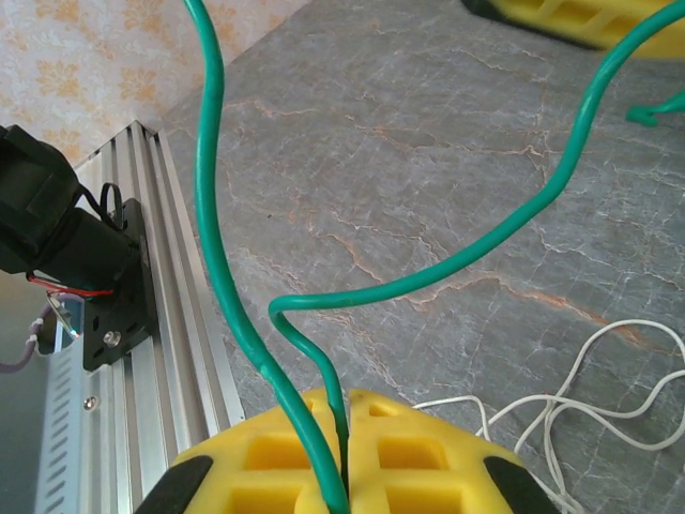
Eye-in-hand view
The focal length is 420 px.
<question>depth from camera for the spot at (x=559, y=47)
[cm] Roughly is fine. Number only.</question>
<answer>30</answer>
<question>What's the as-the-crow-flies distance from the spot at (x=559, y=47) to the spot at (x=603, y=352) (cm)? Roughly is fine. Number only.</question>
<answer>23</answer>
<question>What's the depth to the spot at (x=603, y=352) (cm)? Roughly is fine. Number only.</question>
<answer>18</answer>
<question>does the spot at (x=124, y=320) sit further than 20 cm away from the lens</question>
<answer>Yes</answer>
